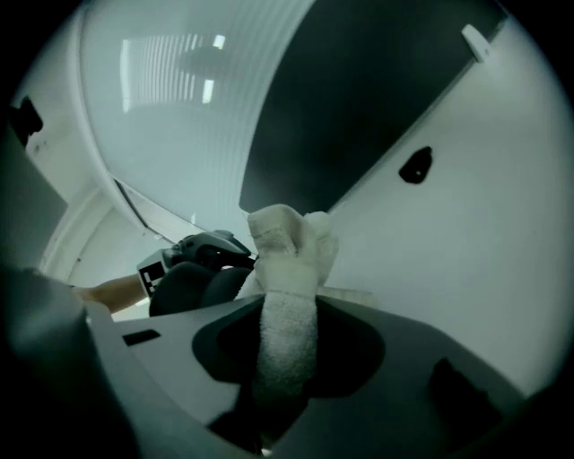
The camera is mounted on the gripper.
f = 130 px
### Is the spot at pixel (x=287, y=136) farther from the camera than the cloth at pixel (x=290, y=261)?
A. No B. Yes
B

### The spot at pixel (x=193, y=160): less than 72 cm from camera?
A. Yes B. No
A

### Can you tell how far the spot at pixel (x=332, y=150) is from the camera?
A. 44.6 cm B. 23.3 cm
B

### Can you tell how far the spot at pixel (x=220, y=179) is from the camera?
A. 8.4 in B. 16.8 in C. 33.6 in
B

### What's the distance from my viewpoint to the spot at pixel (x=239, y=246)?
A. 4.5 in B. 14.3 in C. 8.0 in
C

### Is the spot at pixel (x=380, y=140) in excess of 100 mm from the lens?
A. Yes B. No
A

